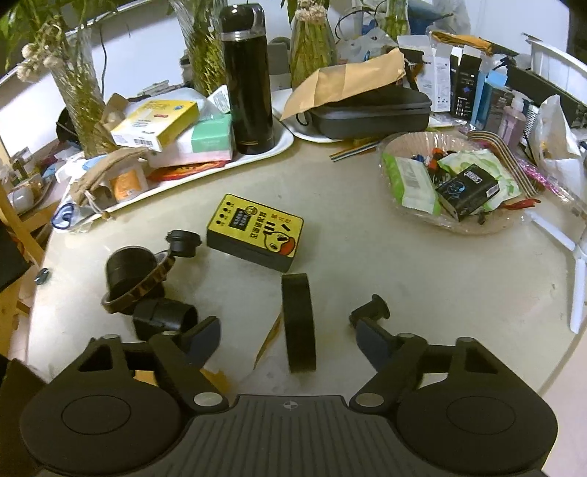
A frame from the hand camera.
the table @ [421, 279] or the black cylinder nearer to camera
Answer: The black cylinder
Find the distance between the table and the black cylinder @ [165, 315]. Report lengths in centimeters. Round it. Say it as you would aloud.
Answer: Twenty-four centimetres
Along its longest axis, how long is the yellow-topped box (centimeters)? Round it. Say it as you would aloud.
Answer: Nine centimetres
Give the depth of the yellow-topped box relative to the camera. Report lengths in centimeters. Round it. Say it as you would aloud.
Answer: Twenty-six centimetres
